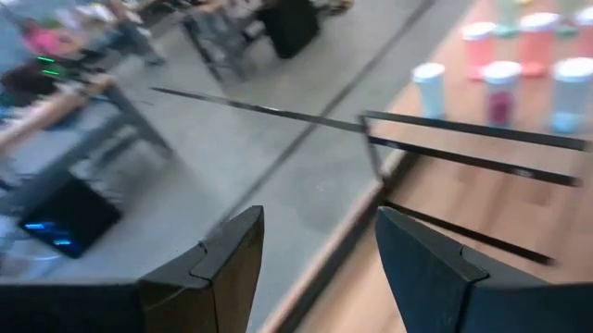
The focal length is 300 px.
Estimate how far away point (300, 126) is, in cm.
234.7
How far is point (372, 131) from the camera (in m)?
0.37
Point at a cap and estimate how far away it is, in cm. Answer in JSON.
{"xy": [573, 69], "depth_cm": 23.4}
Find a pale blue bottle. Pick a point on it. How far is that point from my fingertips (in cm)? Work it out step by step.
Where the fingertips would meet: pixel (326, 221), depth: about 11.0 cm
Pale blue bottle: pixel (427, 73), depth: about 30.4 cm
Forward = object depth - fingertip depth = 30.4 - 11.0 = 19.4 cm
Right of the fingertips: about 12.1 cm
Down from the fingertips: about -11.6 cm
Distance = sqrt(forward^2 + right^2 + down^2) = sqrt(19.4^2 + 12.1^2 + (-11.6)^2) = 25.6 cm
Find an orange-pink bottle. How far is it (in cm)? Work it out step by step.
Location: (478, 31)
Edge pixels: (479, 22), (479, 79)
Size in pixels = 79 - 22 = 57 px
Physical size: about 6.2 cm
Distance = focal length * physical size / size in pixels = 300 * 6.2 / 57 = 32.6 cm
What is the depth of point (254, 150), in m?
2.36
